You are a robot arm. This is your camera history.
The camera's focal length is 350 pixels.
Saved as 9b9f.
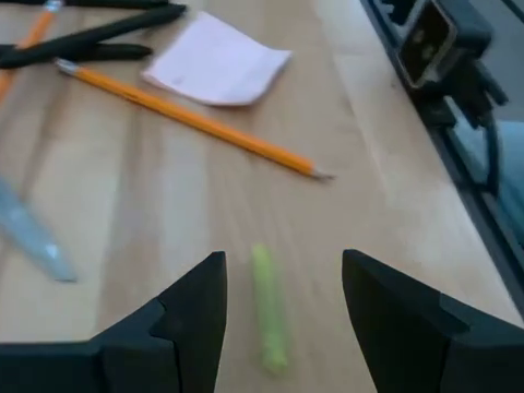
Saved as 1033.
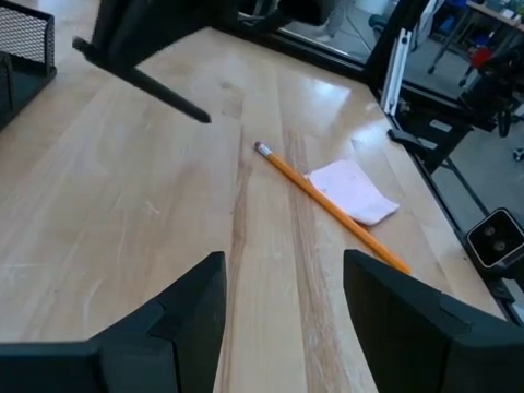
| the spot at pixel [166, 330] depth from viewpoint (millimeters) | 60 |
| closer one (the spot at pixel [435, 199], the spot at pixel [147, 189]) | spot at pixel [147, 189] |
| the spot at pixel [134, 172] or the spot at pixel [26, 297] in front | spot at pixel [26, 297] |
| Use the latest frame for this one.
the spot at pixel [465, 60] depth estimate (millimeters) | 4864 |
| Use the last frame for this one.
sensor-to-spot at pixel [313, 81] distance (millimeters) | 554 |
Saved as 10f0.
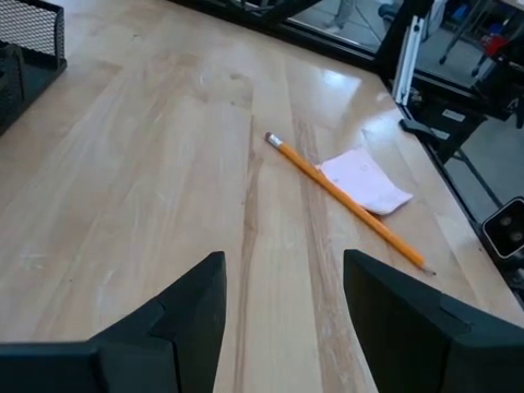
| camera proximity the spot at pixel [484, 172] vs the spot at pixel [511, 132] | spot at pixel [484, 172] |
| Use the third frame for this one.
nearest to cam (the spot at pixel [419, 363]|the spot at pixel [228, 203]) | spot at pixel [419, 363] |
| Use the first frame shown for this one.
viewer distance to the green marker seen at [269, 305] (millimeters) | 147 |
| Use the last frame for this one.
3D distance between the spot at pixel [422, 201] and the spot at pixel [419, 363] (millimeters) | 315 |
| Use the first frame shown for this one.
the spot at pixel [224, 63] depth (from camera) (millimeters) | 234 |
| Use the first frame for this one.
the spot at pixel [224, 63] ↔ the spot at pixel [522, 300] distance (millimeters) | 209 |
